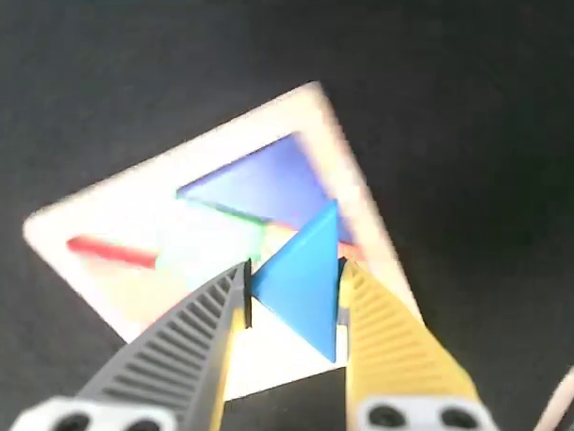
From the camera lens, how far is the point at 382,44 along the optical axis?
5.06 inches

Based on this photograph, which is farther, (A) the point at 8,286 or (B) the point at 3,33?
(A) the point at 8,286

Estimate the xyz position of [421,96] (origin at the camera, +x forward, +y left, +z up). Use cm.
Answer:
(13.7, -4.3, 3.8)

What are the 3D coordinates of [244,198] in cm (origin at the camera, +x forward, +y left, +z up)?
(15.1, 1.5, 0.6)

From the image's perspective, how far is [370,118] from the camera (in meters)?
0.14

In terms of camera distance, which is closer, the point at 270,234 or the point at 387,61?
the point at 387,61

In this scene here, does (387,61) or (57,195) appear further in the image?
(57,195)

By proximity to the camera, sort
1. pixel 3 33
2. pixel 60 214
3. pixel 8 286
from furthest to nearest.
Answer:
1. pixel 8 286
2. pixel 60 214
3. pixel 3 33

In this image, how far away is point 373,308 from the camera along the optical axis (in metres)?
0.11

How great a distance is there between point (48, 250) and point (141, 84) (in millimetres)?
78

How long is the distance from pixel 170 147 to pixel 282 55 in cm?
4.9

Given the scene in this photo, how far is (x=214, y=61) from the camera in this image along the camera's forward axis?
0.13 metres

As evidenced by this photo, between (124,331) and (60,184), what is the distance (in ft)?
0.24

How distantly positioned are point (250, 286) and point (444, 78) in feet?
0.28

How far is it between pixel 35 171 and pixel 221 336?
0.336 ft

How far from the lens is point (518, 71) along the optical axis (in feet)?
0.44

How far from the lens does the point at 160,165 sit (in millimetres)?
143

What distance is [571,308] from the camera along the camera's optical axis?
18.7 cm

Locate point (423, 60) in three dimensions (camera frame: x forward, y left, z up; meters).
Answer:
(0.131, -0.042, 0.047)

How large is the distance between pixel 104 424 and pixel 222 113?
0.10m

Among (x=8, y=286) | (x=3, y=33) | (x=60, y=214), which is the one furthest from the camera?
(x=8, y=286)

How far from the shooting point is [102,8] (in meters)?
0.12

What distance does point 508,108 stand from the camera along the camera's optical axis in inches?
5.47
